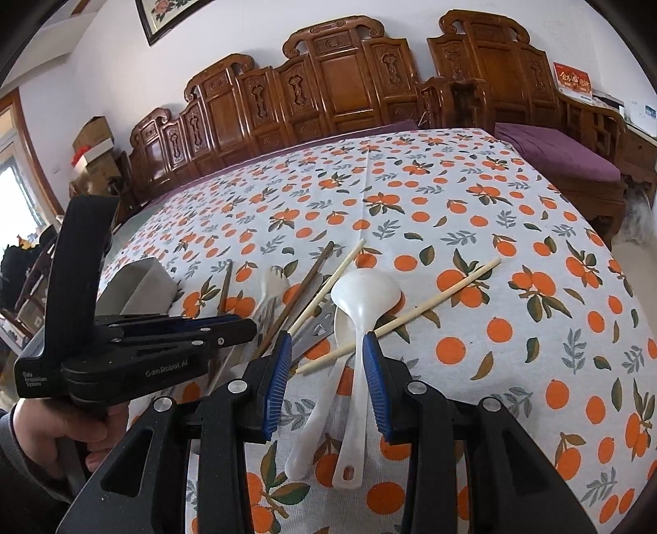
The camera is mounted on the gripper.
From this vantage point, how far off is pixel <301, 95>? (in centimeters) 104.4 cm.
I'm trying to figure out if pixel <464, 375> or pixel <420, 217> is closer to the camera. Which? Pixel <464, 375>.
Given pixel <200, 243> and pixel <528, 199>, return the one farther from the camera. Pixel <200, 243>.
